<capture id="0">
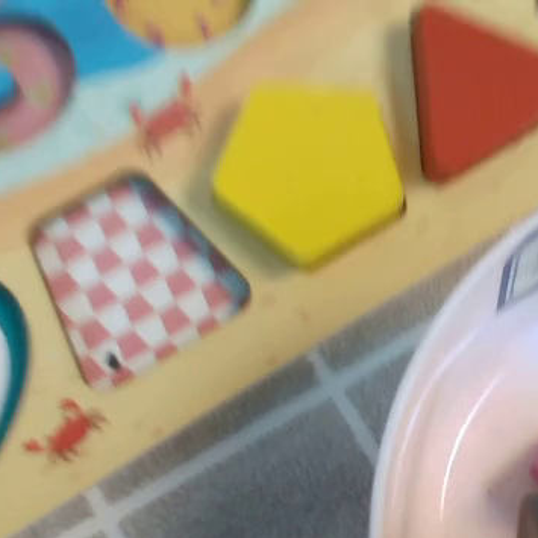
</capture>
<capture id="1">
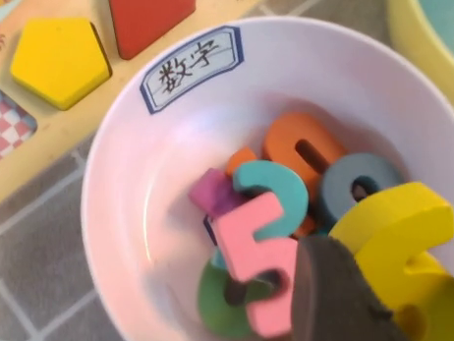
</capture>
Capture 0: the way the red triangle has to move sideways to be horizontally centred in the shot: left.
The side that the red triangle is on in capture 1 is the left.
